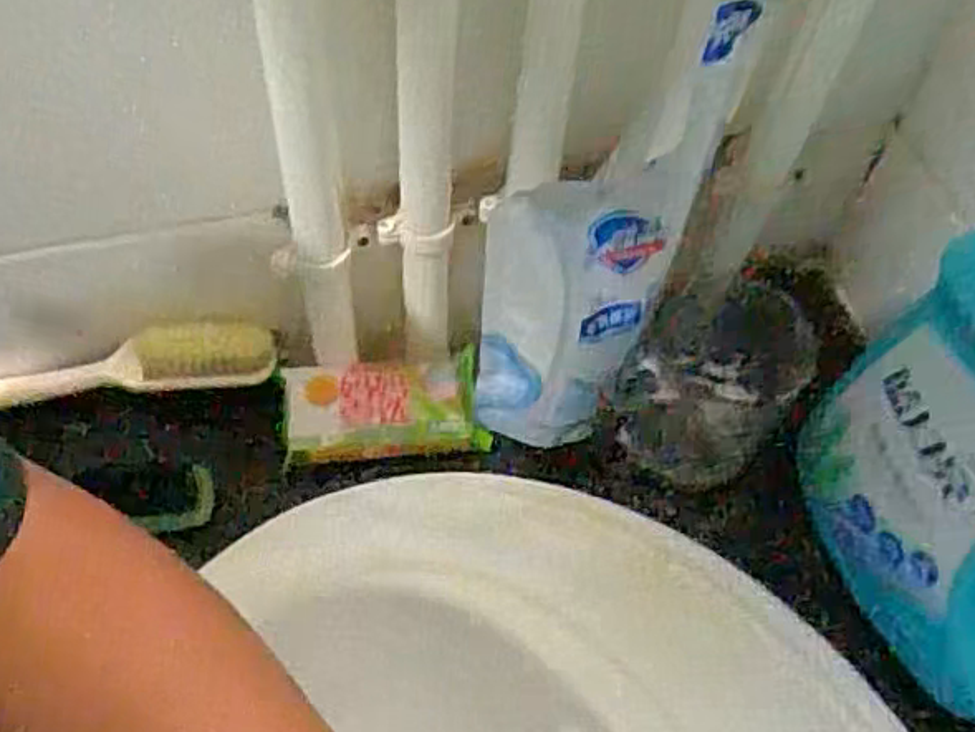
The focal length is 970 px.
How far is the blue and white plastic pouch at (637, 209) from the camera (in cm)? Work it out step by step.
Endpoints: (724, 1), (547, 447)
Real size ≈ 22.8 cm
Size in the image = sqrt((724 - 547)^2 + (447 - 1)^2) = 480 px
Depth = focal length * real size / size in the image = 970 * 22.8 / 480 = 46.1 cm
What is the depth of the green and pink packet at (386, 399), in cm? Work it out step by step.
Endpoints: (283, 421), (472, 399)
Real size ≈ 10.8 cm
Size in the image = sqrt((472 - 283)^2 + (421 - 399)^2) = 190 px
Depth = focal length * real size / size in the image = 970 * 10.8 / 190 = 55.1 cm
